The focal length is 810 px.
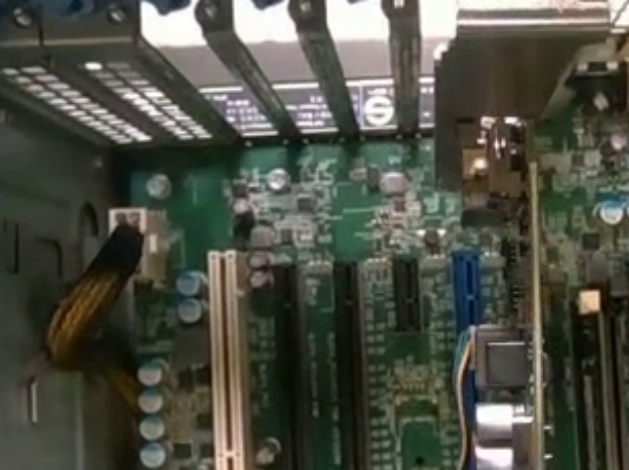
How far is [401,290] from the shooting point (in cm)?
27.1

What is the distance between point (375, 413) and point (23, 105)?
146 millimetres

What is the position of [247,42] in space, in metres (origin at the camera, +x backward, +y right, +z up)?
(-0.194, -0.015, 0.045)

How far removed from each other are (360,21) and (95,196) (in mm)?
132

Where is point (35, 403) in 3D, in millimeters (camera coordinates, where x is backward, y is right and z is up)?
(-236, -77, -47)

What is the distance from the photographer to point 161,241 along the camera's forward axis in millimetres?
280

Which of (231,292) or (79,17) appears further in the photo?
(231,292)

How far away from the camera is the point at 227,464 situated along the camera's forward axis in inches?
10.56

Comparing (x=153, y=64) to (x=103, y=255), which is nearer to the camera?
(x=153, y=64)

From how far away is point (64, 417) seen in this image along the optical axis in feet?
0.827

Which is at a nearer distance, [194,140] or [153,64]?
[153,64]

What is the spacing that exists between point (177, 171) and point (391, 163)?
7.5cm

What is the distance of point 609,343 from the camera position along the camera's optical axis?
0.863ft

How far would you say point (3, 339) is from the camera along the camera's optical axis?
222mm

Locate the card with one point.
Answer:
(500, 403)

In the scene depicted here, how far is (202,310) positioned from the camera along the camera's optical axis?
280mm

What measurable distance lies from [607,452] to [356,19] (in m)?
0.169

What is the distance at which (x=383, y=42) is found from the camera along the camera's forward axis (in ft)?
0.675
